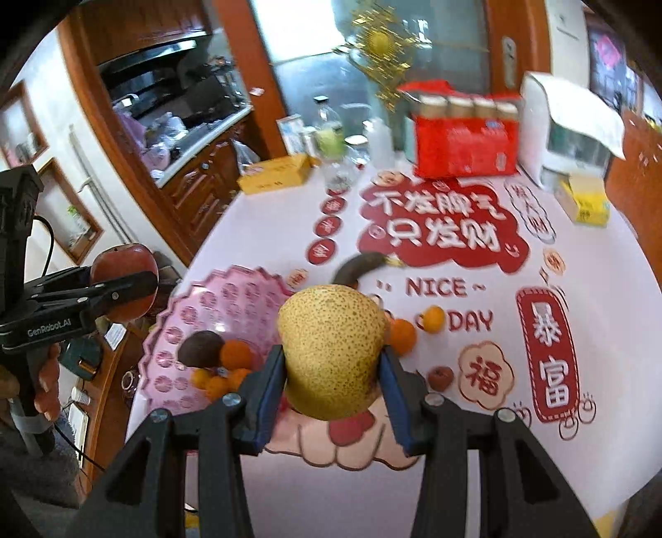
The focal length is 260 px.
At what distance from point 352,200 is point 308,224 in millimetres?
112

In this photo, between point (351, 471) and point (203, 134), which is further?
point (203, 134)

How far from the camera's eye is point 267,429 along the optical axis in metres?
0.072

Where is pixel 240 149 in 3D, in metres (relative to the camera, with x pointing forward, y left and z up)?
(1.650, 0.700, 1.037)

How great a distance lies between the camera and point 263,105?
0.582m

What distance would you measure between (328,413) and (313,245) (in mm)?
381

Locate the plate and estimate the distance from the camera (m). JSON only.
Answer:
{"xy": [232, 298], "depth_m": 0.377}

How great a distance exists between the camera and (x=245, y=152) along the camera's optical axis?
166.9cm

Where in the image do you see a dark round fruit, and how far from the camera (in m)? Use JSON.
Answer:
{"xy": [201, 349], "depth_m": 0.316}

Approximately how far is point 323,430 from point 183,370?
0.766 ft

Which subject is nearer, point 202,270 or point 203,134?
point 202,270

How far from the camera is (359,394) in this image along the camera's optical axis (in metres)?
0.104

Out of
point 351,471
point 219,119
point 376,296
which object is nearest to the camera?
point 351,471

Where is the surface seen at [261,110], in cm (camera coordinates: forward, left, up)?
(59.6, 20.8, 51.4)

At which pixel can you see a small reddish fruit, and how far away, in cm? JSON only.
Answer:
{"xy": [441, 378], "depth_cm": 25.5}

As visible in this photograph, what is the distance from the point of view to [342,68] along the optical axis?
0.496 meters

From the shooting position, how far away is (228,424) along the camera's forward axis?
6.3 centimetres

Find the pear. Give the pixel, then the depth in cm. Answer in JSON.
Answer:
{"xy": [331, 352], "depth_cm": 10.3}

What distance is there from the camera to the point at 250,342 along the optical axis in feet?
1.185

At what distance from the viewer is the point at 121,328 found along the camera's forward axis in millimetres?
985

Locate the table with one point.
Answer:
(600, 290)

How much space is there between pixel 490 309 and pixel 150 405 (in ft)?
1.651
